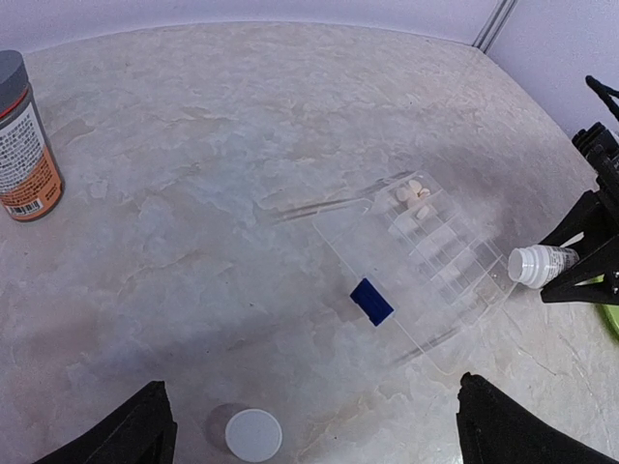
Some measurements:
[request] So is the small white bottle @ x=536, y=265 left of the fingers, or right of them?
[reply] For alignment with the small white bottle @ x=536, y=265, the direction of travel is right.
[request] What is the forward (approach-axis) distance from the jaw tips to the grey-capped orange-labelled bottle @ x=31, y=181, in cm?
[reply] The gripper's remaining advance to be level with the grey-capped orange-labelled bottle @ x=31, y=181 is 9.8 cm.
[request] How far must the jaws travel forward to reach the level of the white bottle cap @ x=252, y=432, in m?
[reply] The approach depth from the fingertips to the white bottle cap @ x=252, y=432 is about 0.031 m.
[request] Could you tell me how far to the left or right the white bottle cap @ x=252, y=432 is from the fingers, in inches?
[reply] The off-center distance of the white bottle cap @ x=252, y=432 from the gripper centerline is 1.2 in left.
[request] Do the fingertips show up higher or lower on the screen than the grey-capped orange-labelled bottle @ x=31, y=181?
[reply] In the 2D image, the fingertips appear lower than the grey-capped orange-labelled bottle @ x=31, y=181.
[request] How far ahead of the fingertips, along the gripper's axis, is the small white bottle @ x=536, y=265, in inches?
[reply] Along the tool axis, the small white bottle @ x=536, y=265 sits beyond the tool tip by 4.6 in.
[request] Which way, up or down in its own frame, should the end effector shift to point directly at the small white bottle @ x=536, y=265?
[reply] In the gripper's frame, the vertical direction toward the small white bottle @ x=536, y=265 is down.
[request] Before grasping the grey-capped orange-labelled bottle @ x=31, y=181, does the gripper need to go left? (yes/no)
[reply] yes
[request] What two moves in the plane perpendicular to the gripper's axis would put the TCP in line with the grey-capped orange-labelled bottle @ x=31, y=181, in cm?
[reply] To line the gripper up with the grey-capped orange-labelled bottle @ x=31, y=181 in its own frame, it should move 17.4 cm left and 4.5 cm up.
